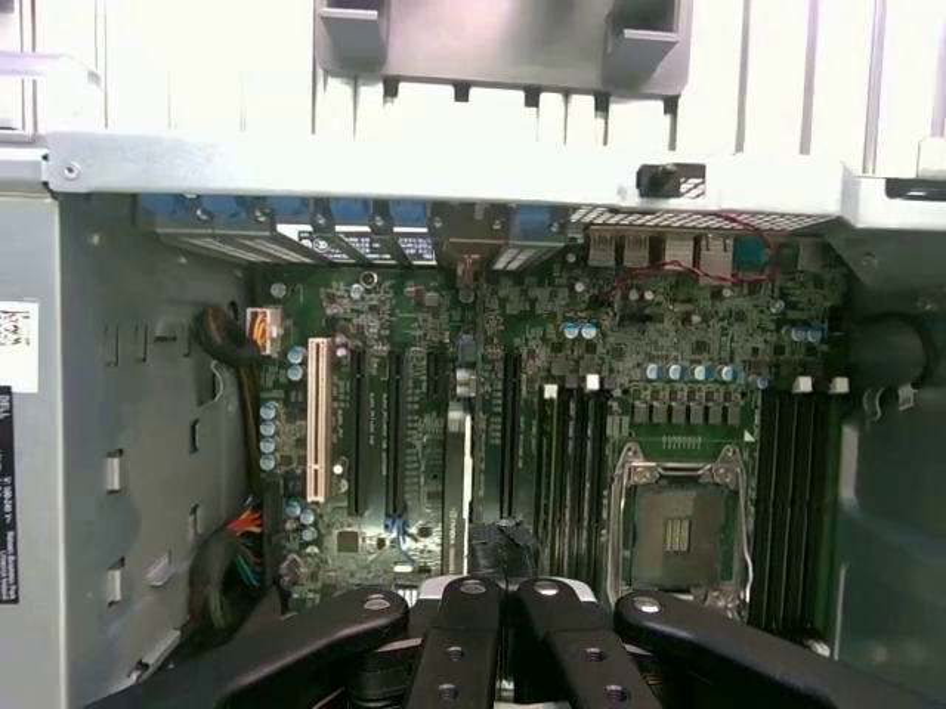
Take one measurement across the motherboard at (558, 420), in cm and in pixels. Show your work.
Actual span: about 27.4 cm
Edge pixels: (260, 416), (764, 423)
Apparent span = sqrt((764 - 260)^2 + (423 - 416)^2) = 504 px
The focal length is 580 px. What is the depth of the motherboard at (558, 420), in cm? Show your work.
Distance = focal length * actual span / apparent span = 580 * 27.4 / 504 = 31.5 cm
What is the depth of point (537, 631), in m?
0.09
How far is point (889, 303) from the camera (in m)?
0.29
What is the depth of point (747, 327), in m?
0.32
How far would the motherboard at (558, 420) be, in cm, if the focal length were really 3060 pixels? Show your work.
Distance = focal length * actual span / apparent span = 3060 * 27.4 / 504 = 166.4 cm
